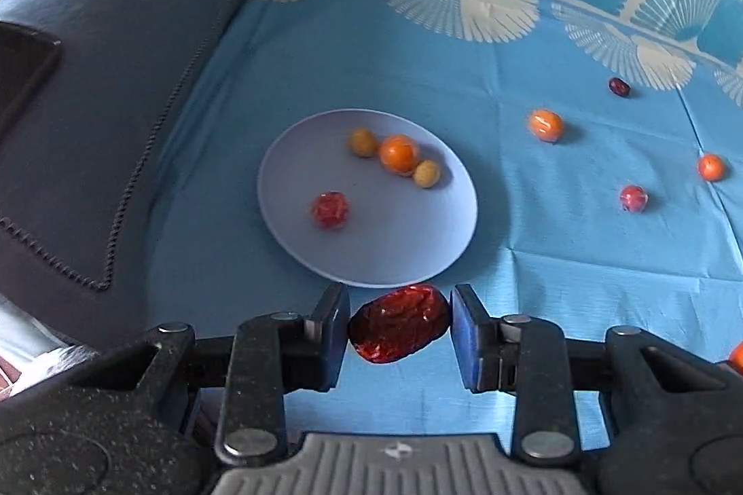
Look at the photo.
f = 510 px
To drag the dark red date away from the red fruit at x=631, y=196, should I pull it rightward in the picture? no
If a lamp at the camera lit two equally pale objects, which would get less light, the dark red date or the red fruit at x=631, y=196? the red fruit
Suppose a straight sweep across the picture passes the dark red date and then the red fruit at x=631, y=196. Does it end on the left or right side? right
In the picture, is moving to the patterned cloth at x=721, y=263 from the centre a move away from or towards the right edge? towards
